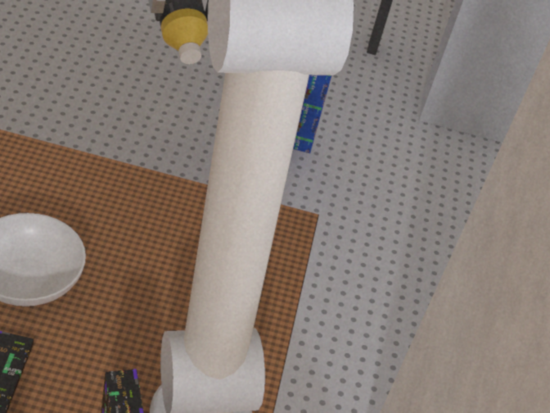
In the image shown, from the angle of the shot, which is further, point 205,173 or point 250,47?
point 205,173

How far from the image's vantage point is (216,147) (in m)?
1.03

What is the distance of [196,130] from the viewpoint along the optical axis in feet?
9.43

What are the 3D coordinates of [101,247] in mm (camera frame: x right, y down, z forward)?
(-264, 62, 1555)

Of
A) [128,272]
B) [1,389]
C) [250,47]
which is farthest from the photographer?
[128,272]

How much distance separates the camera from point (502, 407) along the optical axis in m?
1.13

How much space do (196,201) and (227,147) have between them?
0.66 metres

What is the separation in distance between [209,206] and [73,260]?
48.7 centimetres

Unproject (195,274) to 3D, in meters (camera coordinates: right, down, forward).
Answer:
(-0.091, 0.078, 1.159)

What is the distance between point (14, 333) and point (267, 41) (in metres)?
0.71

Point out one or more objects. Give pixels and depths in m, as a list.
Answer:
- bowl (26,259): 1.508 m
- bottle (184,28): 1.418 m

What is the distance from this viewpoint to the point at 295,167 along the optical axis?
111.85 inches

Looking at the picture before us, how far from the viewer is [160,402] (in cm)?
134.2

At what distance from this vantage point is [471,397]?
129.6 centimetres

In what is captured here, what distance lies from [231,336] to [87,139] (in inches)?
66.53

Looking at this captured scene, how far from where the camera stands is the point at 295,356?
7.843 ft

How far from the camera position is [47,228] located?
4.989 ft
